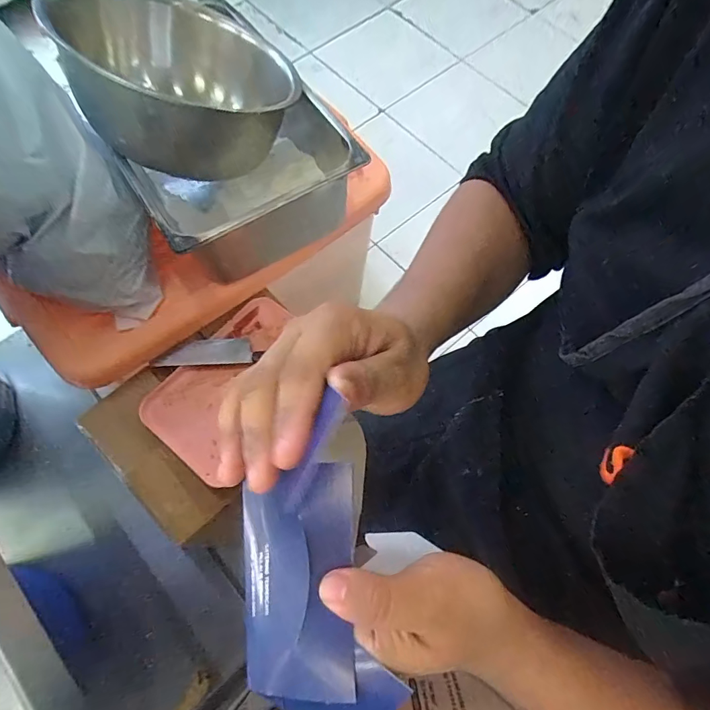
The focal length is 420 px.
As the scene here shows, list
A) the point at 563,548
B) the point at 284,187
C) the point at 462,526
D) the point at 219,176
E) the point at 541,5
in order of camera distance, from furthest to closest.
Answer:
the point at 541,5 > the point at 284,187 > the point at 219,176 > the point at 462,526 > the point at 563,548

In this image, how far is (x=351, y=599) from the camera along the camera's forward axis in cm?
17.4

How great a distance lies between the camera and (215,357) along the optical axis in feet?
2.452

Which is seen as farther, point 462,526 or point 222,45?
point 222,45

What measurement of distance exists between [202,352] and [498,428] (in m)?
0.560

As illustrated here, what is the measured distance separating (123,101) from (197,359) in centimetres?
36.5

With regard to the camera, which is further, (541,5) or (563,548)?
(541,5)

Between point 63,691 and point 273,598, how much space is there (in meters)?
0.795

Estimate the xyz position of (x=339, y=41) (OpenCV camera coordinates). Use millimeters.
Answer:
(-65, -1236, 1874)

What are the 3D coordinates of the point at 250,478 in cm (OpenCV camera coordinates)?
(-4.6, 5.4, 17.7)

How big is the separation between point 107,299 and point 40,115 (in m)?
0.249

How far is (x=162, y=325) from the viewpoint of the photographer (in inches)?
29.42

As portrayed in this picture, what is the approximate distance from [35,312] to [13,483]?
1.444 feet

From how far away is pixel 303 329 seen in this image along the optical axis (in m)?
0.214

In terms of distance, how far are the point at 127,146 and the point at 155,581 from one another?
0.807 m

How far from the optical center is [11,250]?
657 millimetres

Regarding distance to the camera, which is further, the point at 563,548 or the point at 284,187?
the point at 284,187

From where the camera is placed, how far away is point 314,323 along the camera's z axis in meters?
0.210

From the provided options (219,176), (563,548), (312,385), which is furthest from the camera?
(219,176)

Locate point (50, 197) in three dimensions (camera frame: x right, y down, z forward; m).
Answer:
(-0.422, -0.211, 0.620)

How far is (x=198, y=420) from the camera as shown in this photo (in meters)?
0.703

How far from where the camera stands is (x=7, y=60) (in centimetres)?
54.7

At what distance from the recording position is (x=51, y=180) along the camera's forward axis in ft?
2.021
